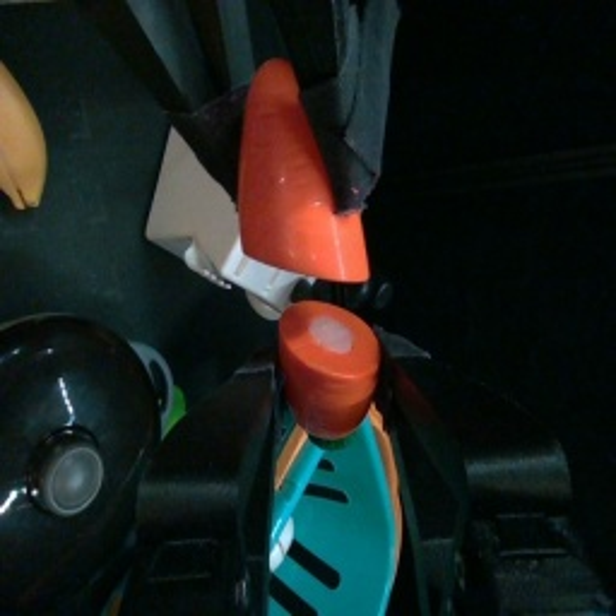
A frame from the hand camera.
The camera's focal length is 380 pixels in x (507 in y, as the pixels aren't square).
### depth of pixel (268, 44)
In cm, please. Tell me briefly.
The camera is separated from pixel (268, 44) by 39.8 cm.

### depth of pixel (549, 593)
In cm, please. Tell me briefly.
The camera is separated from pixel (549, 593) by 6.4 cm.

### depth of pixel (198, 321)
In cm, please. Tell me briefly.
The camera is separated from pixel (198, 321) by 33.9 cm.

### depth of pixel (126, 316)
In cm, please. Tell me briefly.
The camera is separated from pixel (126, 316) by 28.7 cm.

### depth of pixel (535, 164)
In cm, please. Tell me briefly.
The camera is separated from pixel (535, 164) by 37.6 cm.

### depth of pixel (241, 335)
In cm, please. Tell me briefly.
The camera is separated from pixel (241, 335) by 38.1 cm.

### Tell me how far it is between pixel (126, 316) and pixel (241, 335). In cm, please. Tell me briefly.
Straight-line distance, pixel (126, 316) to pixel (241, 335): 11.9 cm.

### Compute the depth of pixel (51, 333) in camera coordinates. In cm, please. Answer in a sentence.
From the viewpoint of this photo, pixel (51, 333) is 19.2 cm away.

